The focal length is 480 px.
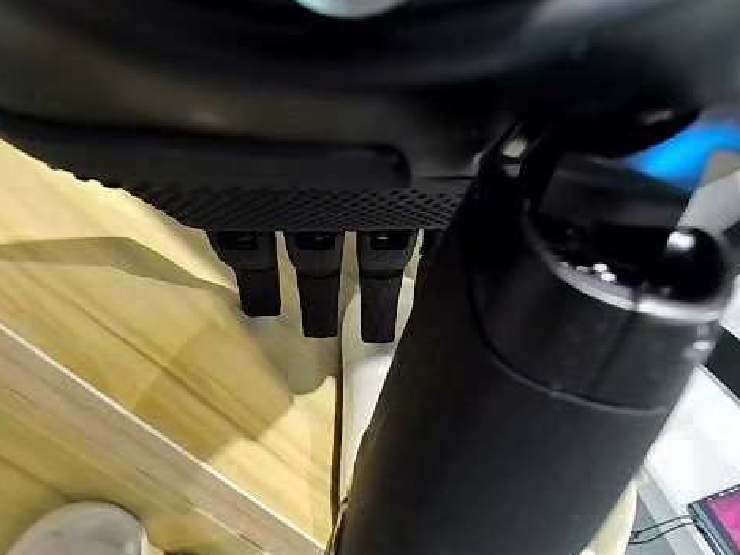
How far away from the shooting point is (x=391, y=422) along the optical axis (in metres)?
0.070

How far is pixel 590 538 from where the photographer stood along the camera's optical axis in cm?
6.9

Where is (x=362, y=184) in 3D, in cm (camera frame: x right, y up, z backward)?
(-0.1, 1.2, -6.5)

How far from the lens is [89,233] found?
156 millimetres

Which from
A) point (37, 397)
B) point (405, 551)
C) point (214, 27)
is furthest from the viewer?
point (37, 397)

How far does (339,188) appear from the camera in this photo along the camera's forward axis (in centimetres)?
6.6

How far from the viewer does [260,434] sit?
0.163 meters

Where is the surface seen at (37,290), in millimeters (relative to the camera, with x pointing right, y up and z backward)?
(-93, -4, -132)

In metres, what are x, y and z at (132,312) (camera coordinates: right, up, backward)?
(-0.076, -0.011, -0.151)

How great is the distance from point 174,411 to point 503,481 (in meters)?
0.115

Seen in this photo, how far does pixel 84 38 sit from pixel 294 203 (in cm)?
3.5

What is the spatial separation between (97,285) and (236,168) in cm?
11.0

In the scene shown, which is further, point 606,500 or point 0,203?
point 0,203

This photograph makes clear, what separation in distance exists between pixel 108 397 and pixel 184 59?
112 mm

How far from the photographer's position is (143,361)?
0.145 metres

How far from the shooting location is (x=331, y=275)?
0.476 ft

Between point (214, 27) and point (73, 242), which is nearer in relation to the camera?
point (214, 27)

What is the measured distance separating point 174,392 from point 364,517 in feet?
0.309

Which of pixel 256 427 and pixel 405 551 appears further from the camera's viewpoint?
pixel 256 427

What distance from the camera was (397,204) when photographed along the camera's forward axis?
75mm

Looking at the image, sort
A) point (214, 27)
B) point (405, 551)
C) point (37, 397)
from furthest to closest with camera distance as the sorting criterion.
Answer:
point (37, 397)
point (405, 551)
point (214, 27)

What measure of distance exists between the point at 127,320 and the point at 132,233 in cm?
3.6

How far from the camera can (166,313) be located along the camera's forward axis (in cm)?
16.1
